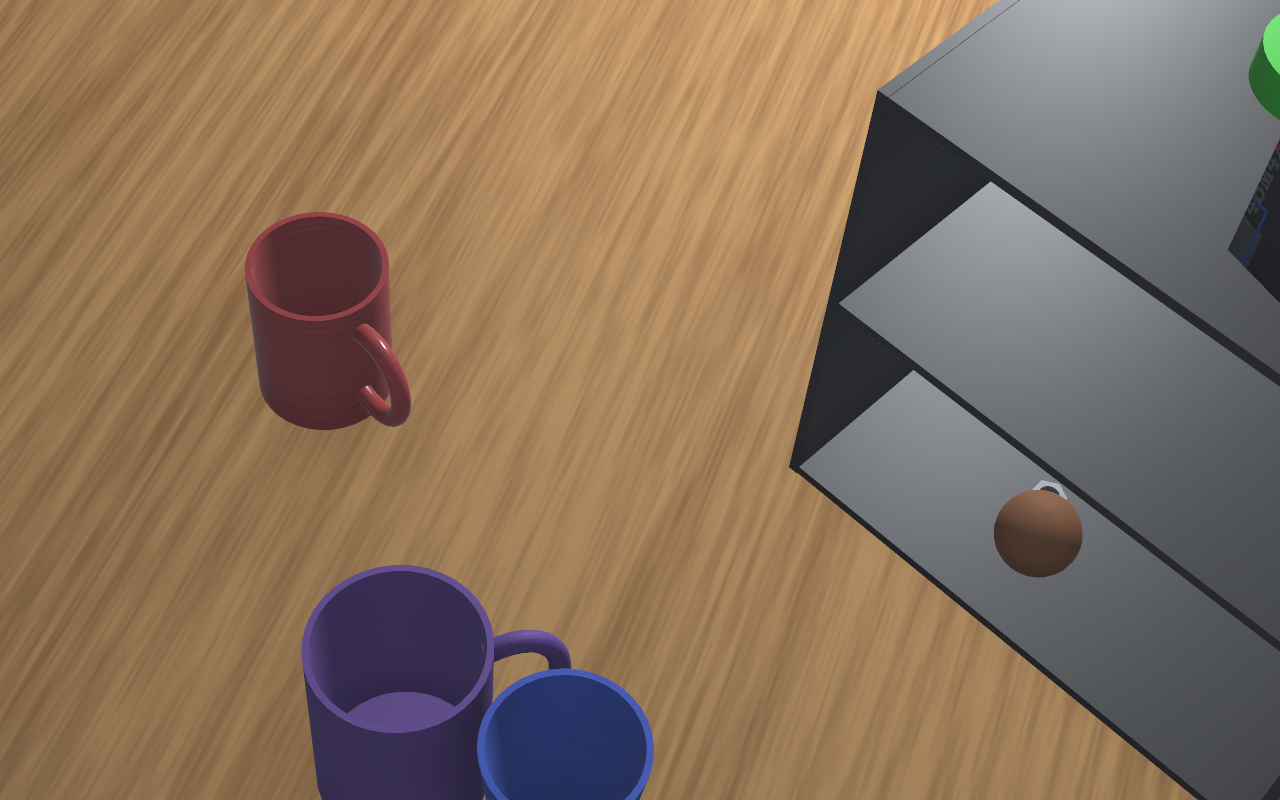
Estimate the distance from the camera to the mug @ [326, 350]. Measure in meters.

0.97

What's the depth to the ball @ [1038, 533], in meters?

0.97

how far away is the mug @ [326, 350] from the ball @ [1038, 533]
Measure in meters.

0.35

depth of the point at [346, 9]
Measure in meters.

1.21

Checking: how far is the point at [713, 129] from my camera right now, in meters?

1.17

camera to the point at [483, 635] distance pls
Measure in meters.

0.85

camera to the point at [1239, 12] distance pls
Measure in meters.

0.86

